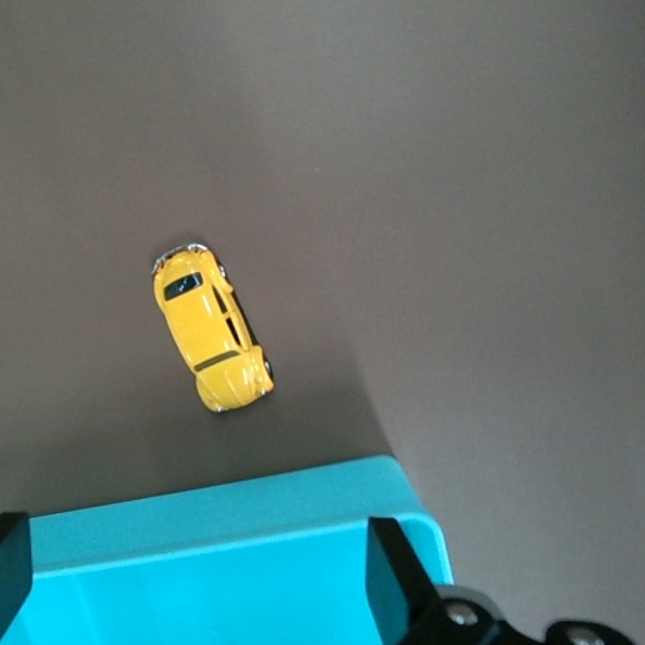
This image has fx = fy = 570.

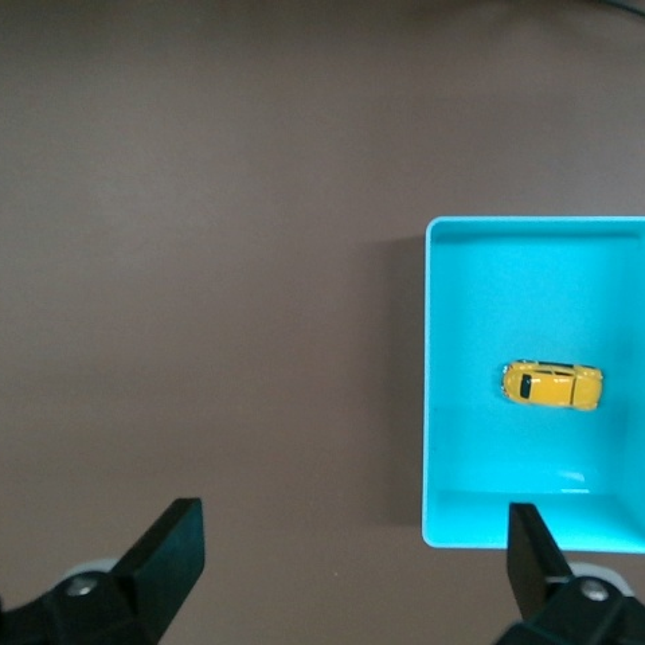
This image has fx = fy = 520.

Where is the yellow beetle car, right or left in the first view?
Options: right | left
left

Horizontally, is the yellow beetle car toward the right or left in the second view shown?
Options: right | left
right

